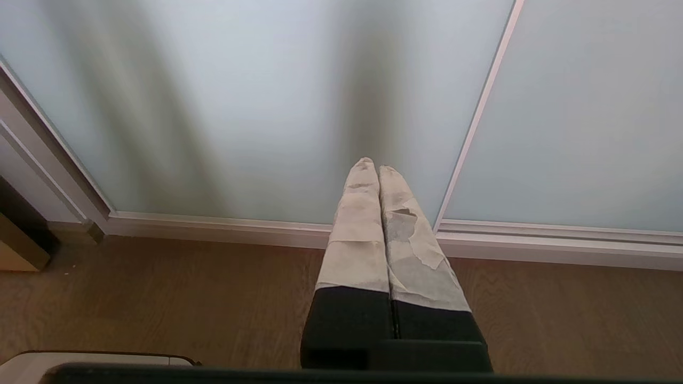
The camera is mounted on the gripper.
1. How distant is the floor located at [160, 298] from the closed door located at [240, 96]?
[A] 20 inches
[B] 12 inches
A
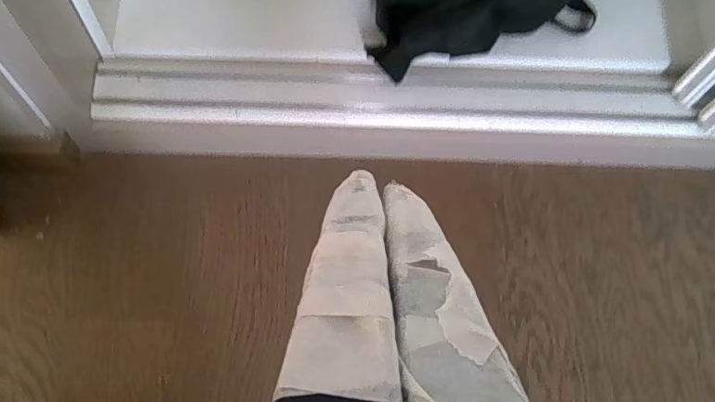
2. How distant is the point at [597, 65] from the wood floor located at [654, 315]?
[A] 4 inches
[B] 7 inches
[C] 12 inches
[D] 20 inches
C
